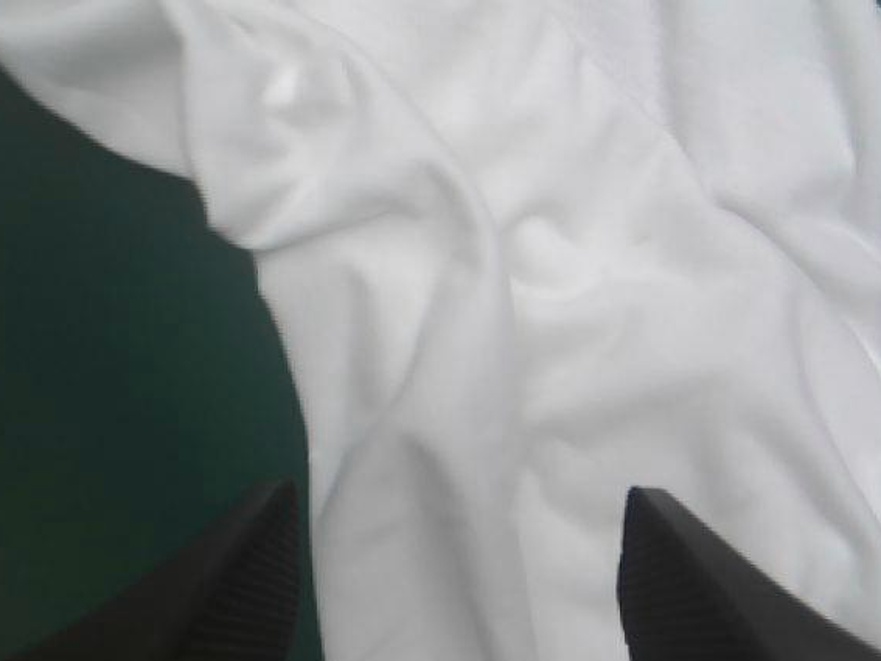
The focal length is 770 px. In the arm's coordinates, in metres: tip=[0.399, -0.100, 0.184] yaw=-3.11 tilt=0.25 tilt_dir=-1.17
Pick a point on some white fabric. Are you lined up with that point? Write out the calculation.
White fabric: pixel (585, 249)
Going straight down, the gripper lands at: (486, 395)
Error right in the picture ~ 0.028 m
Error up in the picture ~ 0.045 m
Picture right, in the arm's axes = (cos(yaw), sin(yaw)) = (cos(-3.11), sin(-3.11)) = (-1.000, -0.032)
Picture up, in the arm's axes = (-sin(yaw), cos(yaw)) = (0.032, -1.000)
Move = error right * picture right + error up * picture up = 0.028 * (-1.000, -0.032) + 0.045 * (0.032, -1.000) = (-0.027, -0.046) m
Target = tip + move = (0.399, -0.100) + (-0.027, -0.046) = (0.372, -0.146) m
Distance to move = sqrt((-0.027)**2 + (-0.046)**2) = 0.053 m
Lined up (within 0.02 m)? 0.053 >= 0.02, so no
